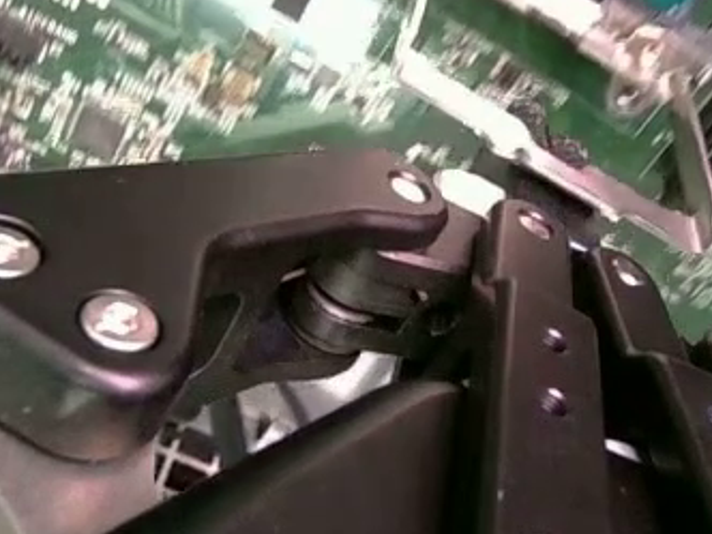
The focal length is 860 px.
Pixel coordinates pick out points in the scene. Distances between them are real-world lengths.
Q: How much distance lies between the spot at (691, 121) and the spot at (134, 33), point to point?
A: ~125 mm.
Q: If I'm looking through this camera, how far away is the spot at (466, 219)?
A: ~124 mm.
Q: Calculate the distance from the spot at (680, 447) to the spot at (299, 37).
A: ~134 mm.
